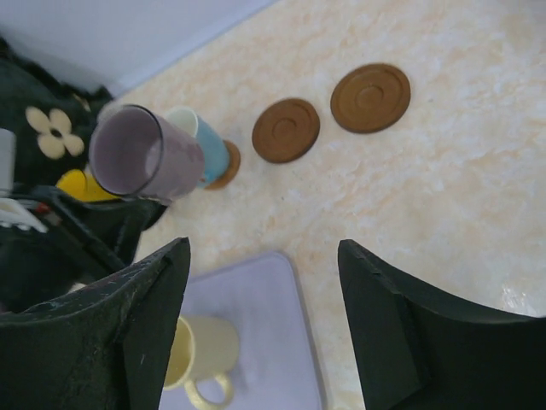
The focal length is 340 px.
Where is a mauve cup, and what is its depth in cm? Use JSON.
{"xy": [142, 157], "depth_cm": 37.1}
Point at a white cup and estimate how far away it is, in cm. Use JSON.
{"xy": [206, 343], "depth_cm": 37.4}
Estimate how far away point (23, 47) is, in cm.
65.6
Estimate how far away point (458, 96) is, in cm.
42.1
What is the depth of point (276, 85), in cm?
55.9
